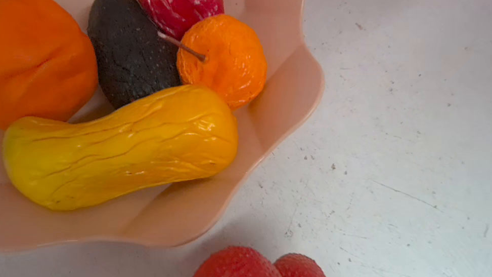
Query: Someone faces the lens and wants the dark avocado. Starting from the tangerine at (232,70), which way should they reach, their left or right?
Result: Right
Query: If the aim is to nudge the dark avocado so it ends up further from the tangerine at (232,70), should the gripper contact the dark avocado on its right or left side from the camera's perspective?
Result: Right
Query: To tow the yellow gourd closer to the centre of the photo, which side of it should the rope be tied to, right or left?
Result: Right
Query: To drag the yellow gourd away from the centre of the photo, which way should it be pulled, left or right?
Result: Left
Query: In a y-up frame laid over the photo, is the y component of the offset vector from the dark avocado toward the yellow gourd negative or positive?
Result: Negative
